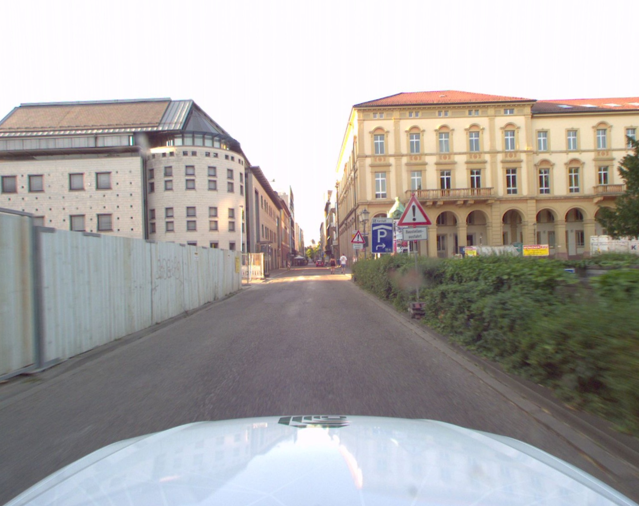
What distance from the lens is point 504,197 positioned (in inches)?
1790

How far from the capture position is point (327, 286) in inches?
912

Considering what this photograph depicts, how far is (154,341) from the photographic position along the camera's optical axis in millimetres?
8488

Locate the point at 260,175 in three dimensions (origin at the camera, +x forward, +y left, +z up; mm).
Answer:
(48723, 7031, 8928)

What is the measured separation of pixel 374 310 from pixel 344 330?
348 centimetres

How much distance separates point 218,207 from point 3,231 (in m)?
33.1

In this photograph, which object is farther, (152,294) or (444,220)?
(444,220)

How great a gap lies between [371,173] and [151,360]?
40777mm

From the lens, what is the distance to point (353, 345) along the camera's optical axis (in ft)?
24.2

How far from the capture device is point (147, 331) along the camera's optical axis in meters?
9.10

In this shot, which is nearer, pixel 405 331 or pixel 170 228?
pixel 405 331

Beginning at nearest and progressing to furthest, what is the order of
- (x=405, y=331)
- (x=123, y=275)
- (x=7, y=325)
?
(x=7, y=325) → (x=123, y=275) → (x=405, y=331)

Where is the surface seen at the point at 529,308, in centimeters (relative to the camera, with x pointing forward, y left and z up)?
(543, -267, -70)

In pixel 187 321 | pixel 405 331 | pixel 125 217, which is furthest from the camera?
pixel 125 217

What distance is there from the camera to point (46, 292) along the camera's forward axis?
19.8 feet

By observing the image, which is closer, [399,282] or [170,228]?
[399,282]

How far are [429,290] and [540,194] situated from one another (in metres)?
42.2

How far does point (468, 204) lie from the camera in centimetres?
4467

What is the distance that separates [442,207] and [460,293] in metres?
39.0

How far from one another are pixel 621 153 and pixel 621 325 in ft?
175

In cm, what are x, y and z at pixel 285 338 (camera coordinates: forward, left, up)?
(814, 68, -164)

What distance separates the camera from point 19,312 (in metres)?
5.46

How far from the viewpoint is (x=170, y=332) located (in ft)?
31.0
